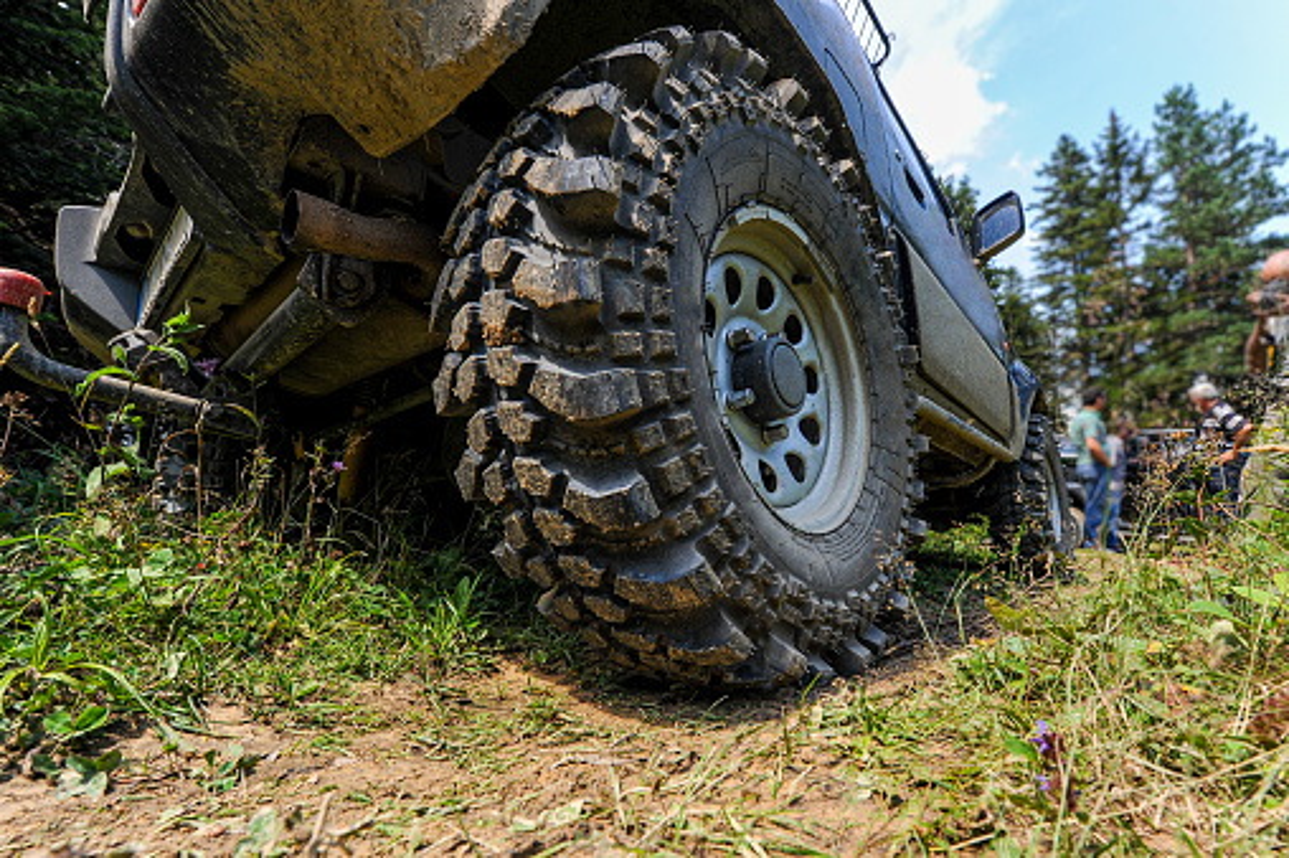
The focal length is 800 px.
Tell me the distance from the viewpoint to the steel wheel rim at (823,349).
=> 118.8cm.
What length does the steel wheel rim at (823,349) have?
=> 46.7cm.
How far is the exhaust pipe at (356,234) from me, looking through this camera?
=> 91.7cm.
